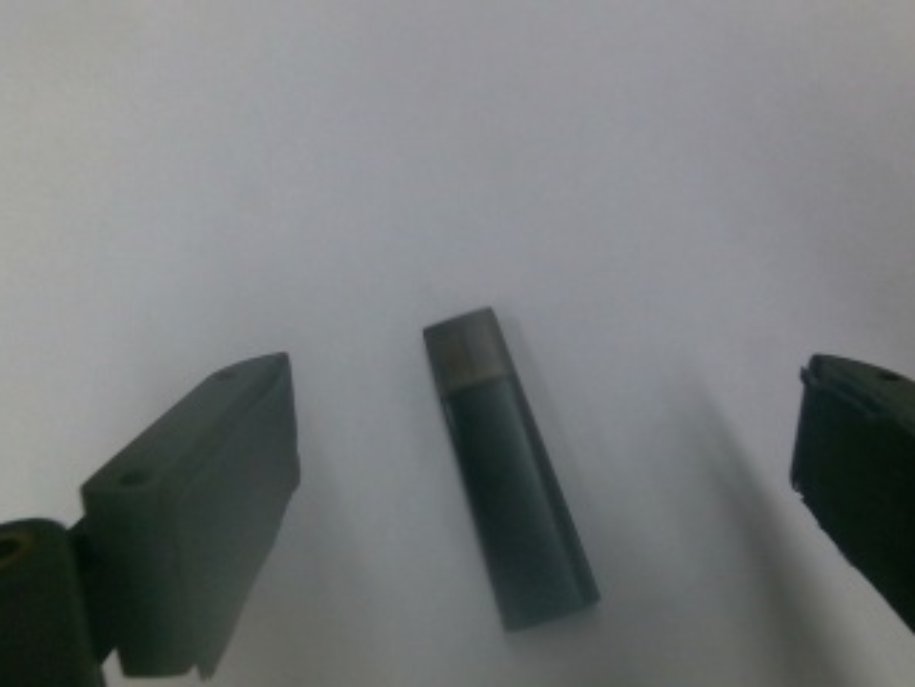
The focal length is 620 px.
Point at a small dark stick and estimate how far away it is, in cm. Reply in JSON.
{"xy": [507, 470], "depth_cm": 12.2}
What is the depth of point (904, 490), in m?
0.07
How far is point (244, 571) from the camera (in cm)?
7.8
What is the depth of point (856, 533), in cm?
8.2
